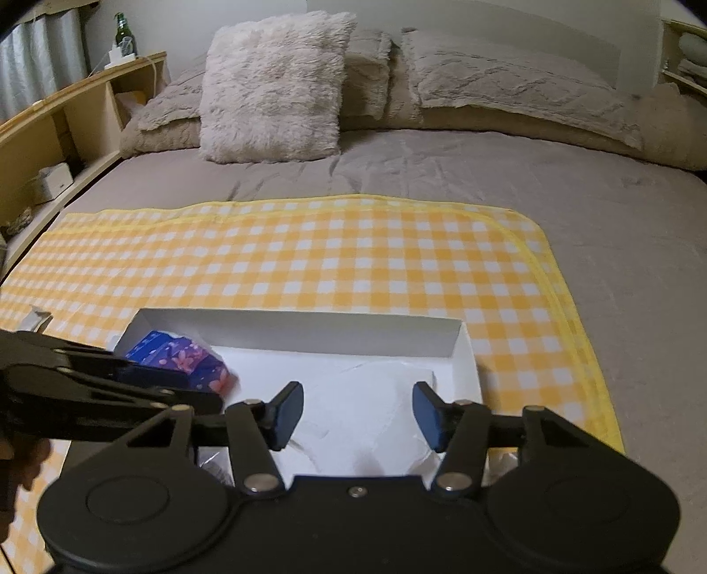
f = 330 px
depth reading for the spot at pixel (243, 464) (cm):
6.1
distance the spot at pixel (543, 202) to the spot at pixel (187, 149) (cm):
85.7
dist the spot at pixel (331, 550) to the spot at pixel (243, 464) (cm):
2.9
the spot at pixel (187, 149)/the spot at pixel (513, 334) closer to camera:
spot at pixel (513, 334)
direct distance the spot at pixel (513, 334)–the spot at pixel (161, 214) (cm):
58.7
